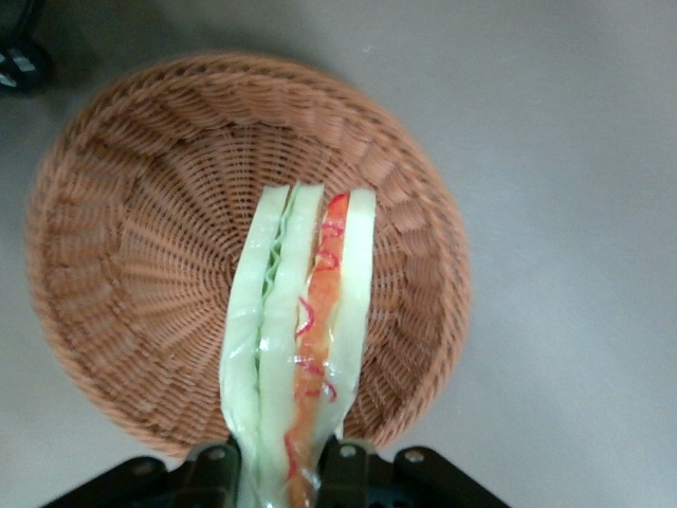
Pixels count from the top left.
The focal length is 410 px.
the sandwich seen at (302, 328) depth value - 13.1 centimeters
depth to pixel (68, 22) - 27.2 centimeters
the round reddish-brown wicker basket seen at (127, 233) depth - 29.7 centimeters
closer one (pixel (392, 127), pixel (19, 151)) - Pixel (392, 127)
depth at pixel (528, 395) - 33.0 centimeters
